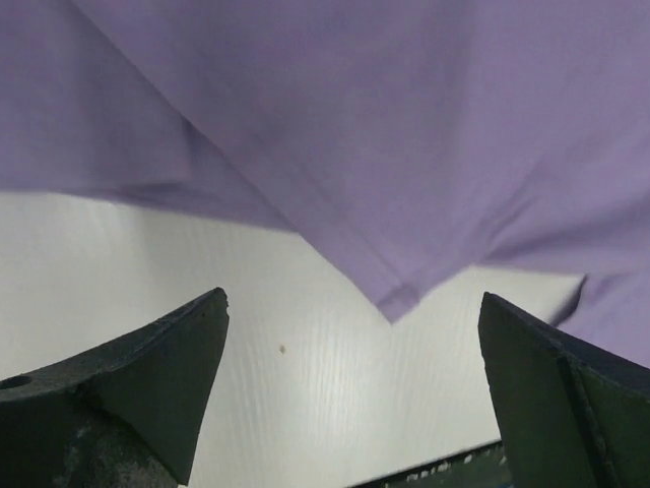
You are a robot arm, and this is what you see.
Q: Point to the cloth, then give the depth in millimetres.
A: [404, 132], 201 mm
Q: The point at [550, 215] is how far from the camera (millimetres)? A rough figure will do.
A: Depth: 248 mm.
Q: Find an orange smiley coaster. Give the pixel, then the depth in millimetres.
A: I don't see any orange smiley coaster in this image.
Q: For this image, determine the depth of the point at [315, 322]. Give it in millimetres. A rough figure will do.
A: Approximately 240 mm.
